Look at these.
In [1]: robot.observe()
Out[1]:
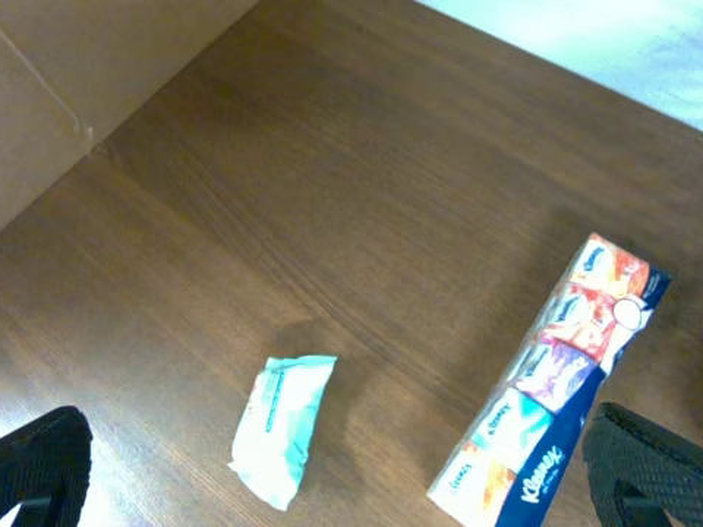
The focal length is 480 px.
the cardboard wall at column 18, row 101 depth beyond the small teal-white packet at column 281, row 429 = 9.2 cm
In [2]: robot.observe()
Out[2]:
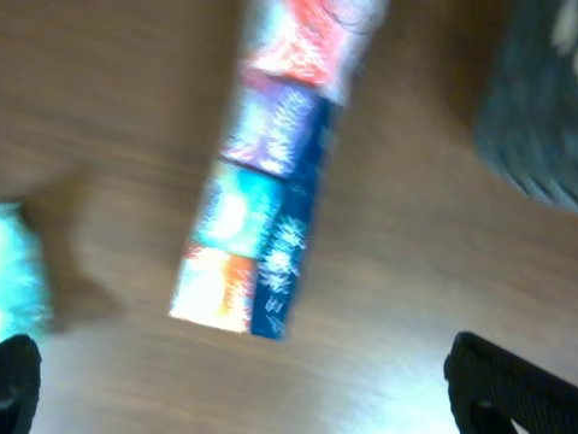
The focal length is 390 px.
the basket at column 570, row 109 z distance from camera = 18.2 cm
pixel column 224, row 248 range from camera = 23.8 cm
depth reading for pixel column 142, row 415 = 30.9 cm
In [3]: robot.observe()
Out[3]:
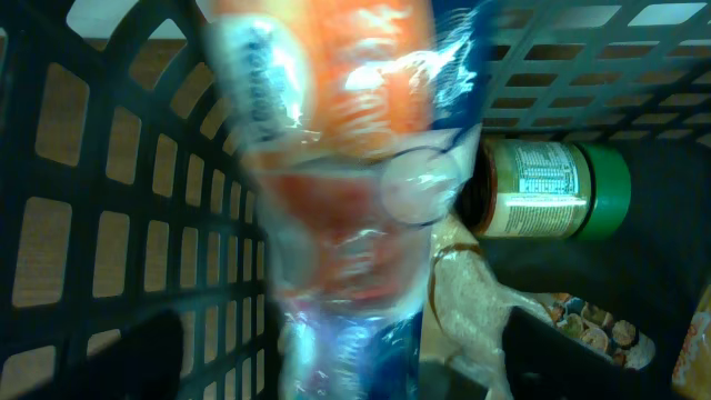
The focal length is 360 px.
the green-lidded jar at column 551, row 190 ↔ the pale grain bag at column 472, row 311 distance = 8.8 cm
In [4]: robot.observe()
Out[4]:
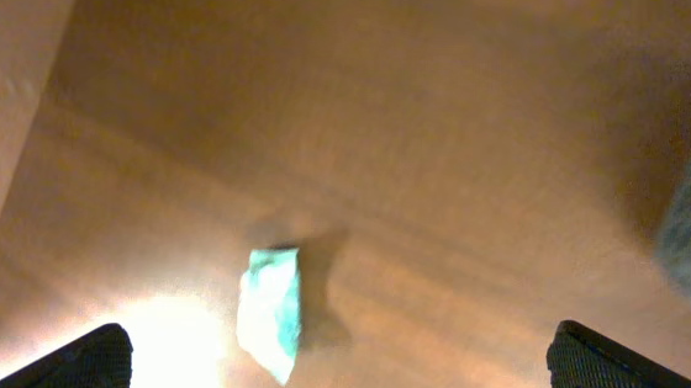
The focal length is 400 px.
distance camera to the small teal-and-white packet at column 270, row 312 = 39.0 cm
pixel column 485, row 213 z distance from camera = 38.6 cm
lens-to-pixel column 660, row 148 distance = 35.1 cm
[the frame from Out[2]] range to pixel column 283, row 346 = 30.9 cm
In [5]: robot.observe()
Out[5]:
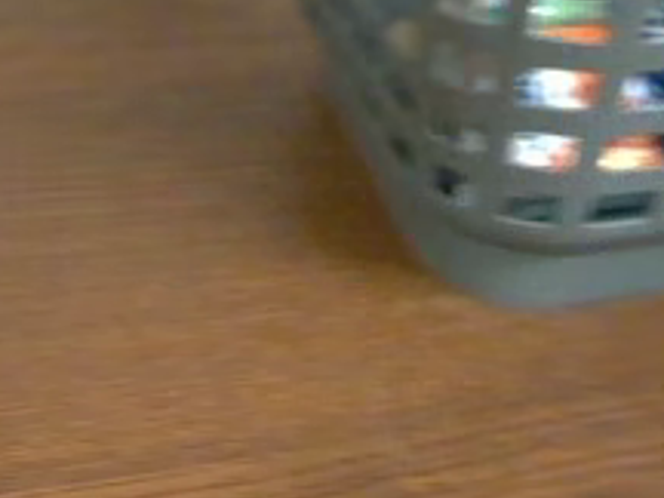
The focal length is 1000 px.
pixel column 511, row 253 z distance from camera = 35.5 cm
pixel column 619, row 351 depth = 35.8 cm
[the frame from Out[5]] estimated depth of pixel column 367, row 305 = 36.6 cm
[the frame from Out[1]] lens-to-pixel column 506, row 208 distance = 50.0 cm
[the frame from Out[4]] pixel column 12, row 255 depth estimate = 52.4 cm
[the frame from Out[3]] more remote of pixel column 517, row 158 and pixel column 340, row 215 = Pixel column 517, row 158
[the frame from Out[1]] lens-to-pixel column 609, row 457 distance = 7.4 cm
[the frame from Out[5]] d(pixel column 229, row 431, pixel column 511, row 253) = 11.6 cm
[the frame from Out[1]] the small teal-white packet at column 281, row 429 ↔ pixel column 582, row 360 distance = 24.5 cm
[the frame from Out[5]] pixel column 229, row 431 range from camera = 31.5 cm
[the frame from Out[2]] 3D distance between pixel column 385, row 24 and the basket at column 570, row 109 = 14.6 cm
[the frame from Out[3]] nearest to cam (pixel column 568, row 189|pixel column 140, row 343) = Pixel column 140, row 343
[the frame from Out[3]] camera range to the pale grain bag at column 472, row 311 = 22.7 cm
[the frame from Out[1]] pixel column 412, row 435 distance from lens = 41.7 cm
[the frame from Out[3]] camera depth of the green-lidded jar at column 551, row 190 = 21.3 cm
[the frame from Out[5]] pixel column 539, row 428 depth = 32.8 cm
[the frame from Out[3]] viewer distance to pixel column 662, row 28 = 15.5 cm
